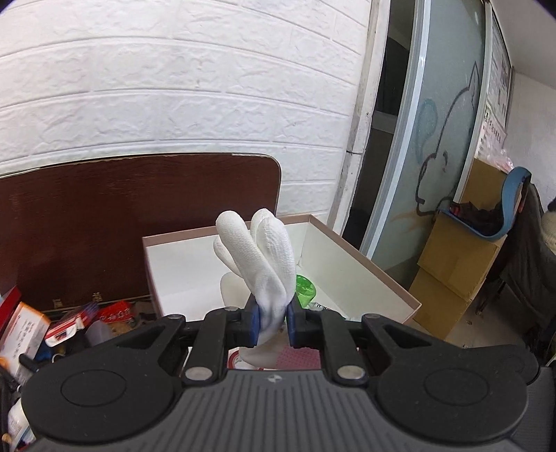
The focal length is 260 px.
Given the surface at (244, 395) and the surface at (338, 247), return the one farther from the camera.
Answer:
the surface at (338, 247)
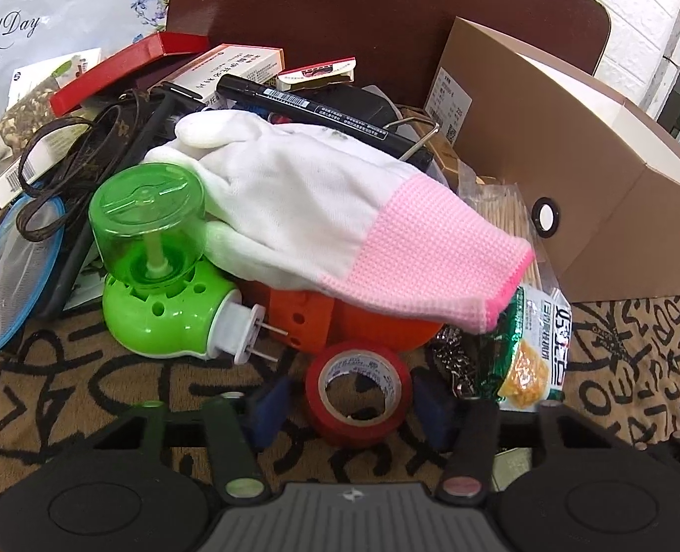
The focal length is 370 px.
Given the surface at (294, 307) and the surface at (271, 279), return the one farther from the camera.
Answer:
the surface at (294, 307)
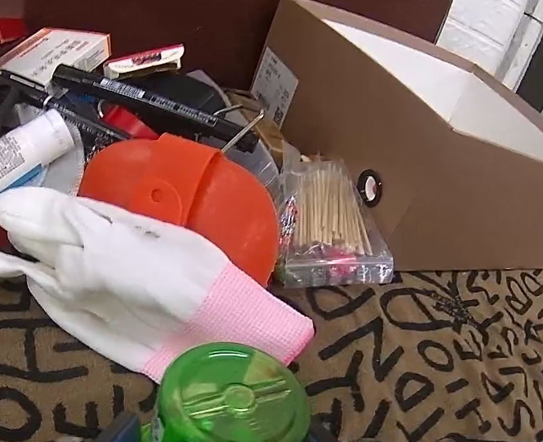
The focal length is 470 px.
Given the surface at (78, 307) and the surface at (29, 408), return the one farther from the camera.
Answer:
the surface at (78, 307)
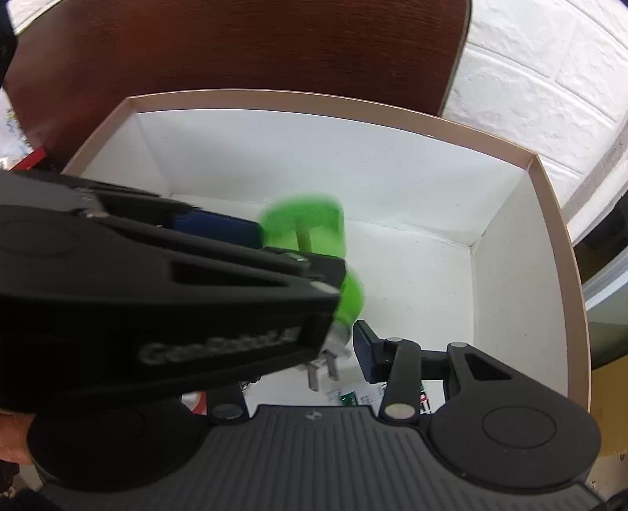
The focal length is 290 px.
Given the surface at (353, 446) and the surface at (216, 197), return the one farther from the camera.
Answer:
the surface at (216, 197)
